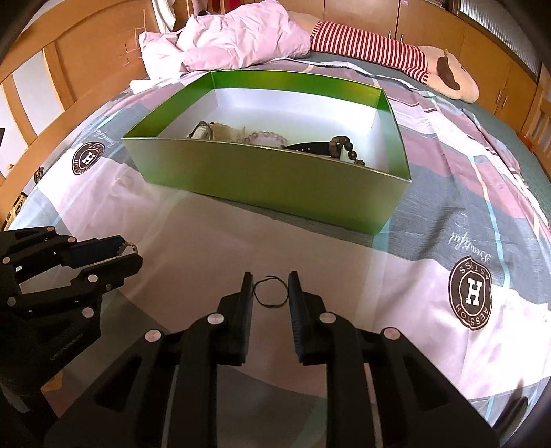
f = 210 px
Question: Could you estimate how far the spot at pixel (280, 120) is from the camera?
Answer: 294 mm

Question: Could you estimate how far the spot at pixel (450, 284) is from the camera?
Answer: 146 mm

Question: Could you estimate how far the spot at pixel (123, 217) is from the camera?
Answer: 202 mm

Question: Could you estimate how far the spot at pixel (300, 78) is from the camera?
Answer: 255 mm

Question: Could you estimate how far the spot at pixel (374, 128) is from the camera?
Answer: 262 mm

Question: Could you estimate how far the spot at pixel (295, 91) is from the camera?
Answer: 275 mm

